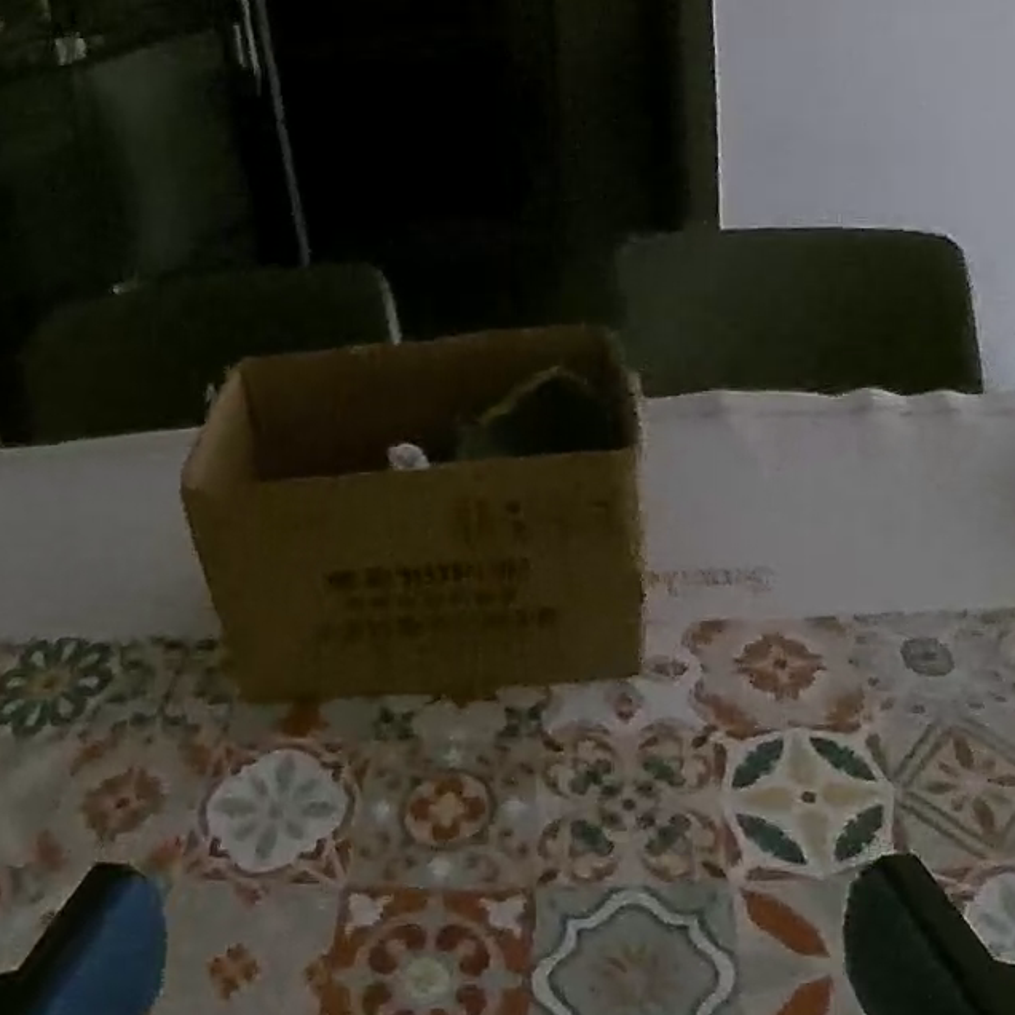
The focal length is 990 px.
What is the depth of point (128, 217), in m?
1.685
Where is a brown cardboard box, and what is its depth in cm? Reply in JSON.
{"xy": [356, 578], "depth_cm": 51.4}
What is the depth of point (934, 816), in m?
0.459
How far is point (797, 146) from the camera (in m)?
1.422
